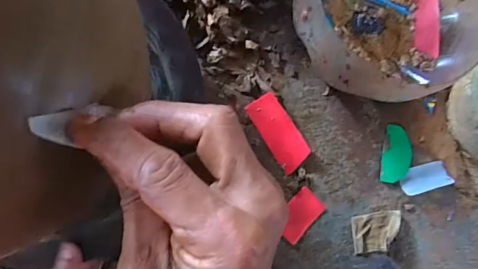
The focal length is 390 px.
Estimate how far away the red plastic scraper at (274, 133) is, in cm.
54.7
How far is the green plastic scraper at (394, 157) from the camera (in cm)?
57.6
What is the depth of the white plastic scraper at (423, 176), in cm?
57.6
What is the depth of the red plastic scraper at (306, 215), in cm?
55.0
